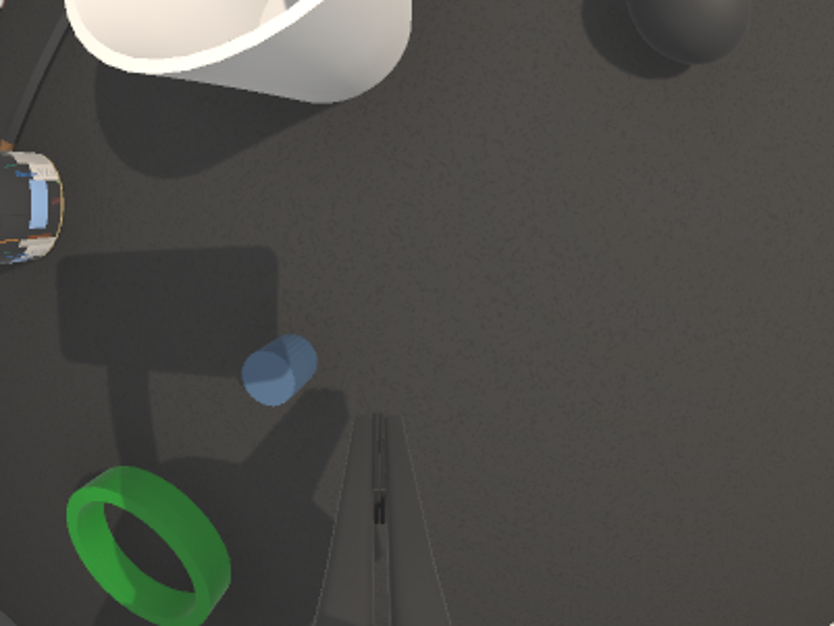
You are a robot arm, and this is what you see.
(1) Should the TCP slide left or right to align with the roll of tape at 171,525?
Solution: Left!
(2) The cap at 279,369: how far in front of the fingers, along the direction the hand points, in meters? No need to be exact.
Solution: That'd be 0.03 m.
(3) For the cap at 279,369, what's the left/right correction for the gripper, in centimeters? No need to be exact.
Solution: 3 cm to the left to line up with the cap at 279,369.
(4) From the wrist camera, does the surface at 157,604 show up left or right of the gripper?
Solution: Confirmed: left.
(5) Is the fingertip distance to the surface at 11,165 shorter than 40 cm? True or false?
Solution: True.
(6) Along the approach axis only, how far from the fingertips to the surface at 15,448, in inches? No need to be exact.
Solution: Roughly 3 in ahead of the tips.
